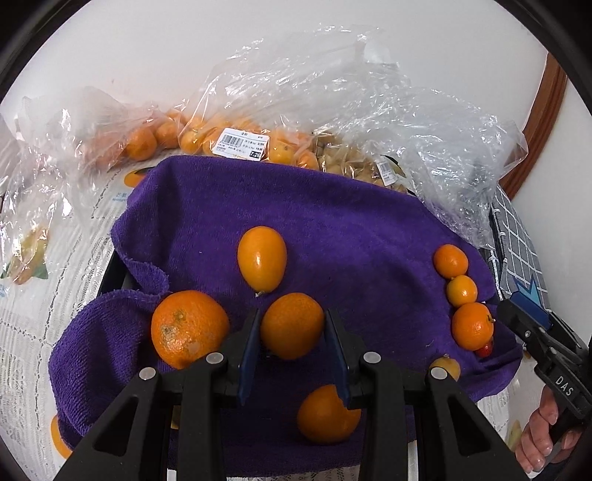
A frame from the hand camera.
| the spot at (197, 303) z distance from camera (cm) | 10 |
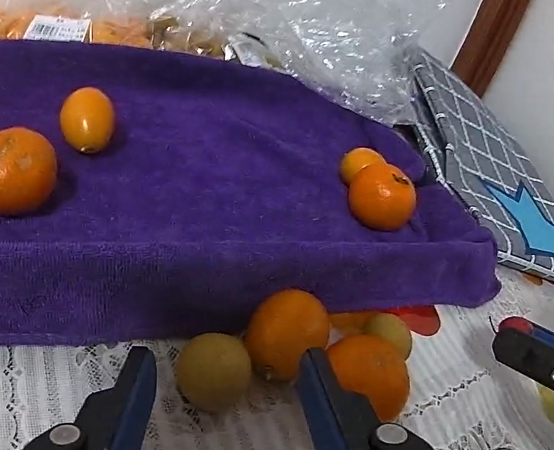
| the spot at (191, 257) z distance from camera (cm) | 13 |
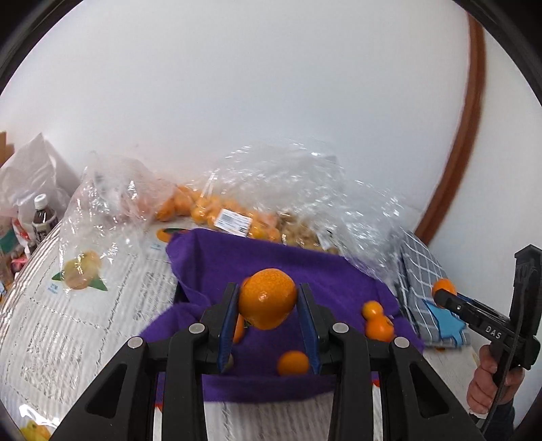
| the spot at (233, 76) z distance from camera (cm) | 32 |
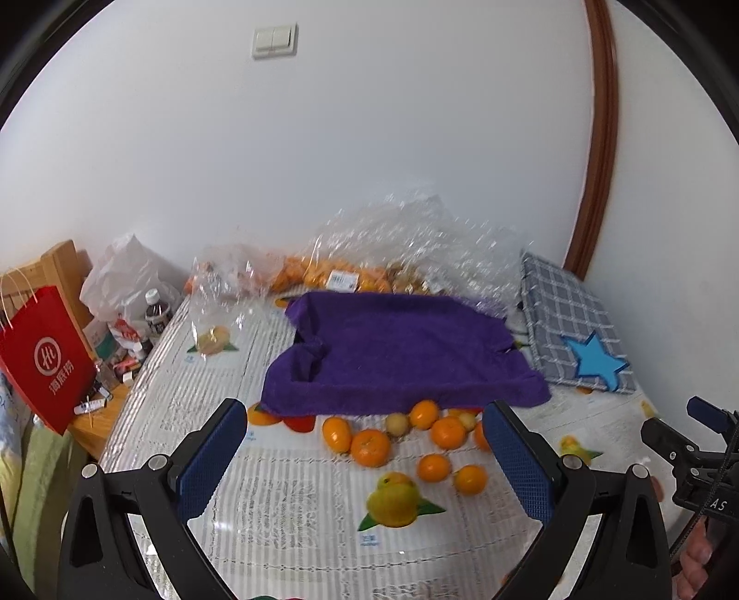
| the spot at (390, 306) z distance from camera (cm) | 49 |
